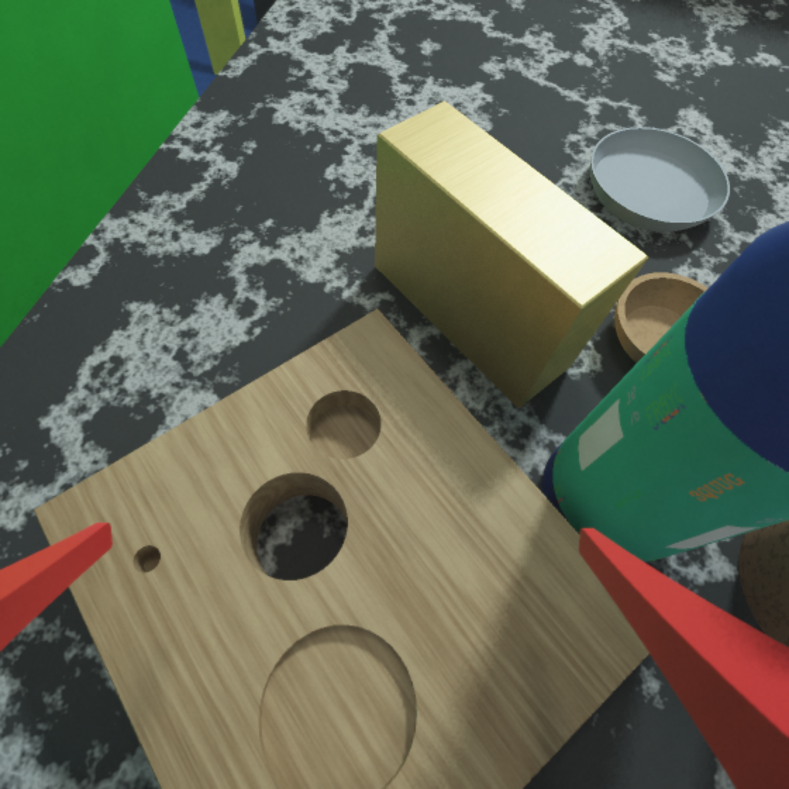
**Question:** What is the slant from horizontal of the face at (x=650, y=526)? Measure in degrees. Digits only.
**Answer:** 90

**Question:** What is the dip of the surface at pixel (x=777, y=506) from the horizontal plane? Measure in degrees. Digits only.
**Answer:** 90

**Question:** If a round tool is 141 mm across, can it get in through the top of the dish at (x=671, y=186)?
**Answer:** no

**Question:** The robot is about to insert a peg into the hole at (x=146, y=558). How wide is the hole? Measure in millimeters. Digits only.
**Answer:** 9

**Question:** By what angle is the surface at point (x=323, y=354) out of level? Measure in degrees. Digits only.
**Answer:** 0

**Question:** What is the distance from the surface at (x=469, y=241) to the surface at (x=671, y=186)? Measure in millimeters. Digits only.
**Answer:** 192

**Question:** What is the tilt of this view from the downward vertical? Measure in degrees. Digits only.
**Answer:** 27

